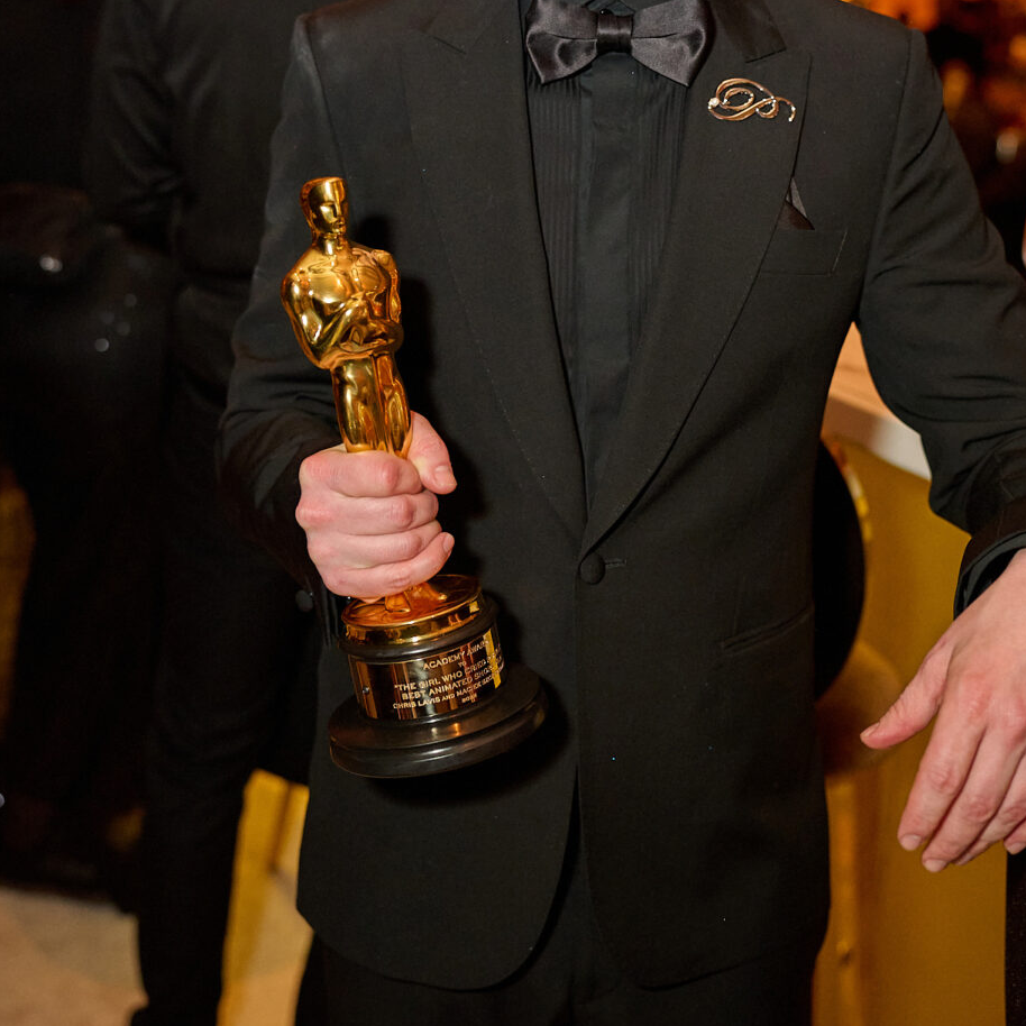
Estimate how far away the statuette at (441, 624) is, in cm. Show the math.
Opposite edges: (339, 179), (403, 781)
Actual size ≈ 36.0 cm
Size in the image = √((403 - 339)² + (781 - 179)²) = 605 px
Focal length ≈ 1670 px
Depth = focal length × actual size / size in the image = 1670 × 36.0 / 605 = 99.4 cm
